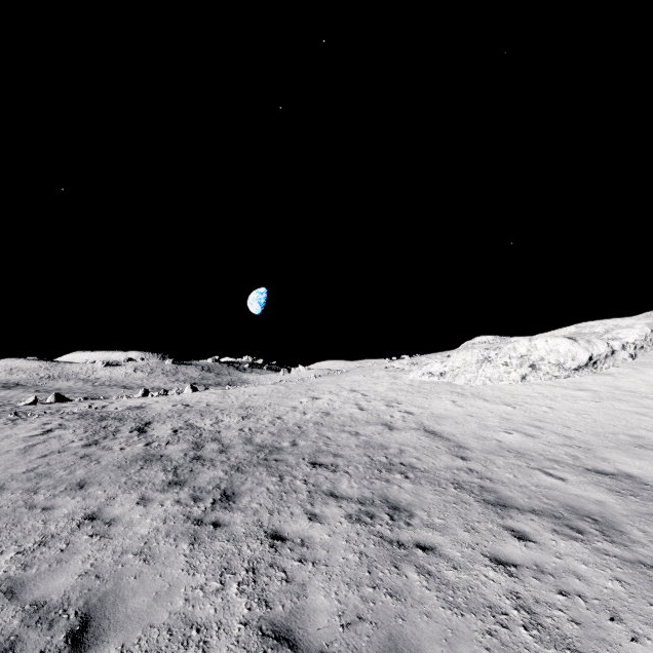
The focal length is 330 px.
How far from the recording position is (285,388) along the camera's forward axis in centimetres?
3062

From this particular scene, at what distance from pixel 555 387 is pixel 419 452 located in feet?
38.6

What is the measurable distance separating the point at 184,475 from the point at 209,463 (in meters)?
1.14

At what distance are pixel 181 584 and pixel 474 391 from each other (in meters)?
18.6

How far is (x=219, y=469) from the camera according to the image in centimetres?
995

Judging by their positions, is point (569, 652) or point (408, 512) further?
point (408, 512)

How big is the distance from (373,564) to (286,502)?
277 centimetres

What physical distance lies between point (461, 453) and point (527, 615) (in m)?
6.66

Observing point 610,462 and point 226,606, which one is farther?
point 610,462

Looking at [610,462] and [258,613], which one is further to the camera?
[610,462]

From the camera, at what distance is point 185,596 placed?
4842 millimetres

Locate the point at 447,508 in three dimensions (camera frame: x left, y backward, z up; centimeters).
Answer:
(-276, -752, -420)

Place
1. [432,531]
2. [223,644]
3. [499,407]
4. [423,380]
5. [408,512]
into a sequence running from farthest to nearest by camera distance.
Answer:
[423,380] → [499,407] → [408,512] → [432,531] → [223,644]

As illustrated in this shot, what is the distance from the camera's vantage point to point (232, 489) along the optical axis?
852 cm

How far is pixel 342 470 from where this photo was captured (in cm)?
983

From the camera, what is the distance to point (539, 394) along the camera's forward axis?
1760cm

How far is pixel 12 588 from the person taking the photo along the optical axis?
4.87 m

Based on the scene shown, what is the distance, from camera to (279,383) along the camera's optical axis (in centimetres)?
3693

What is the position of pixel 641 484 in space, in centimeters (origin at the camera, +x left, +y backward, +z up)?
(-822, -859, -415)

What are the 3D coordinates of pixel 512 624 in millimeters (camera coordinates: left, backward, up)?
(-2570, -4524, -4131)

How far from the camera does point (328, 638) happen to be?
13.7 ft

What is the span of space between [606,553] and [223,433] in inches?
522

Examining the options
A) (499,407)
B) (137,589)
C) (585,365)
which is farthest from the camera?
(585,365)
